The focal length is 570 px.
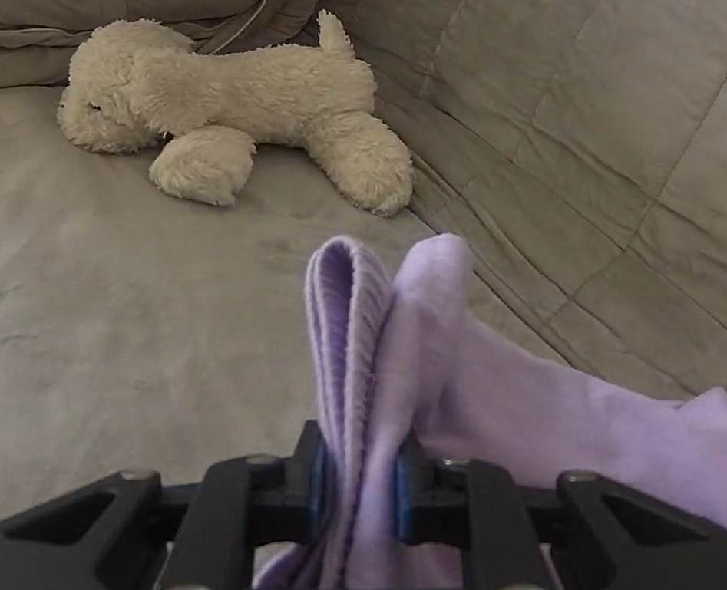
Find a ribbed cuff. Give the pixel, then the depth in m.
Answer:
[344,311], 0.147 m

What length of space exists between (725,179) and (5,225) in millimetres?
540

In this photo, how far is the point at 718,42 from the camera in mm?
389

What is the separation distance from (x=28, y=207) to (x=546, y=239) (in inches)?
16.22

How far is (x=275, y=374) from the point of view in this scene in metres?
0.331

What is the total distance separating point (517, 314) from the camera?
1.503 feet

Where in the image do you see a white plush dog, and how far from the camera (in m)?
(240,111), 0.468 m

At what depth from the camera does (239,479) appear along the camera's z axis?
0.296 feet

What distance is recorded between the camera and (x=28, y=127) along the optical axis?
1.419ft

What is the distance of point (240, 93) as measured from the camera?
465 millimetres

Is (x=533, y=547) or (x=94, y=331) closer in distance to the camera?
(x=533, y=547)

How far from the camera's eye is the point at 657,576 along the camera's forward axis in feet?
0.201

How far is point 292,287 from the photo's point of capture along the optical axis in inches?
15.62

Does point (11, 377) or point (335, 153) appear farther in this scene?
point (335, 153)

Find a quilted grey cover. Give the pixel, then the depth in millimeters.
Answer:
(670, 27), 415 millimeters

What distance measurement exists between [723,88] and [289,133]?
384mm

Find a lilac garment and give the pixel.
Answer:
(440, 357)

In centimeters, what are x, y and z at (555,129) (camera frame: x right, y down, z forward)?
(17.8, -15.3, 49.6)

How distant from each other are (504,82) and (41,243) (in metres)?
0.437

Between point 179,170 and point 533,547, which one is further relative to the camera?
point 179,170

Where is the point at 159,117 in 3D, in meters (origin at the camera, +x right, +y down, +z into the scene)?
(-0.163, -0.143, 0.425)
